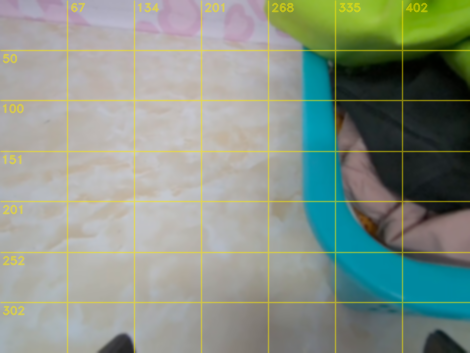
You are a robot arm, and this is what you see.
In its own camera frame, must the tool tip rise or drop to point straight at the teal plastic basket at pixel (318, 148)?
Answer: Up
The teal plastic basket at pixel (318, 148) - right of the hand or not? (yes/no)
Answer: Yes
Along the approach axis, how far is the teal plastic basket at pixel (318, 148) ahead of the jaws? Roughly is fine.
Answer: 38 mm
